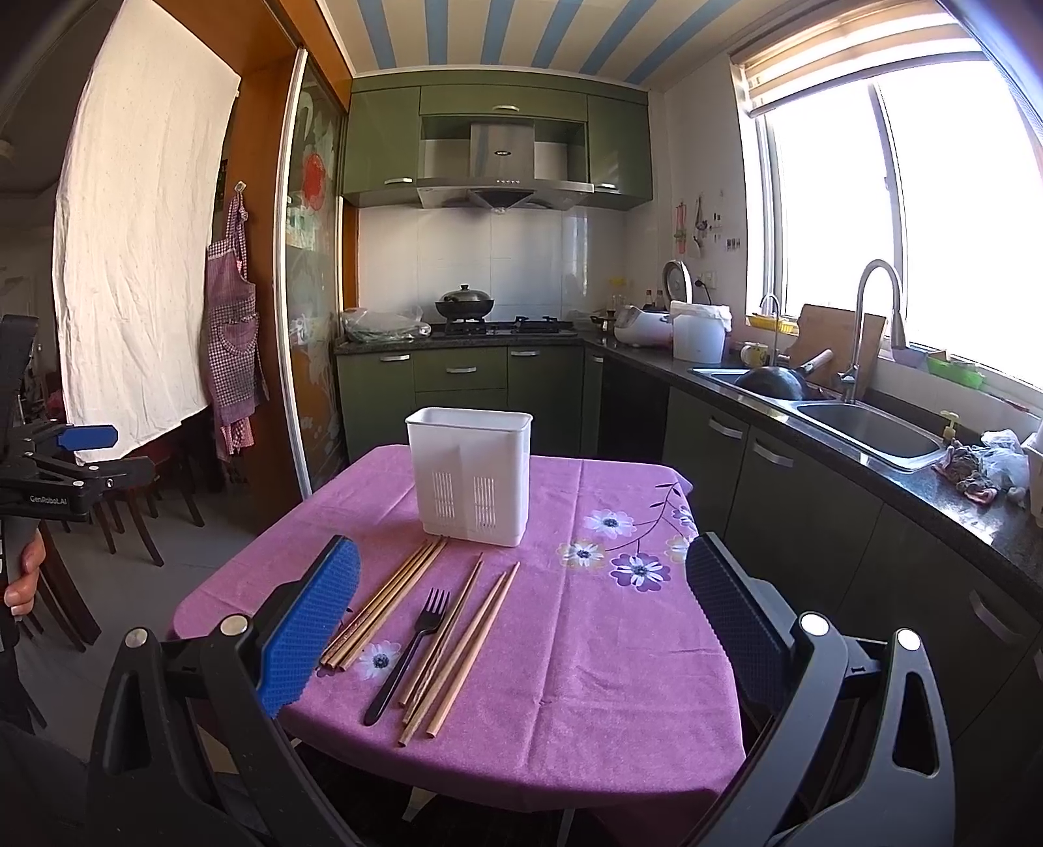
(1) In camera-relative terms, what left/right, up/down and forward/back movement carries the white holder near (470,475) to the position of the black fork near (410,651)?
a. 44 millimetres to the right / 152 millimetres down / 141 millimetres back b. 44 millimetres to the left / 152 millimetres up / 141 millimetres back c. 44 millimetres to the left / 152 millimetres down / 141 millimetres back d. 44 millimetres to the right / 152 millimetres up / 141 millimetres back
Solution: c
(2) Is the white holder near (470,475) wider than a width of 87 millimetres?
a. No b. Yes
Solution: b
